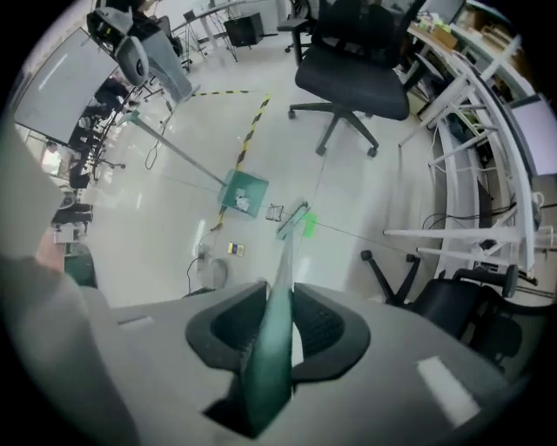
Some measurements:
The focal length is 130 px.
Estimate the camera's range to the dustpan. Answer: Maybe 79.6 cm.
Tell me how far it is between the point at column 291, row 104 and the point at column 305, row 175. Answer: About 65.4 cm apart.
Estimate the real-world distance between the point at column 398, row 237 and the point at column 235, row 265. Answer: I get 109.8 cm.
